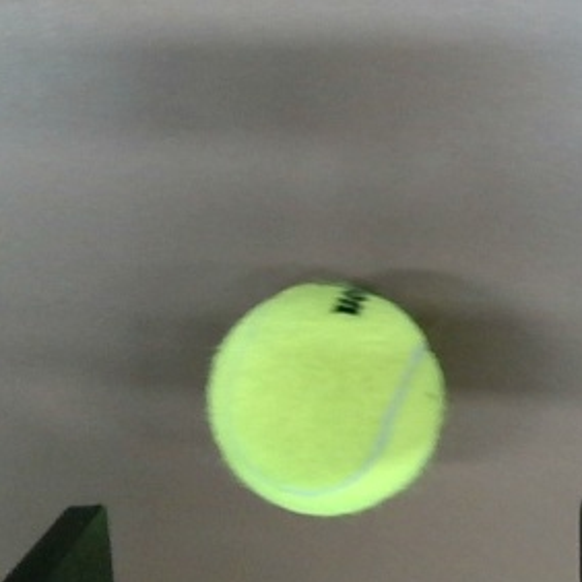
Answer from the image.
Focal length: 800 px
Guess how far the tennis ball near (327, 382) is from the lens. Measure in mm. Leave out the unit. 217
Estimate the tennis ball near (327, 382)'s real width, not how big it looks in the image. Measure in mm. Leave out the unit. 66
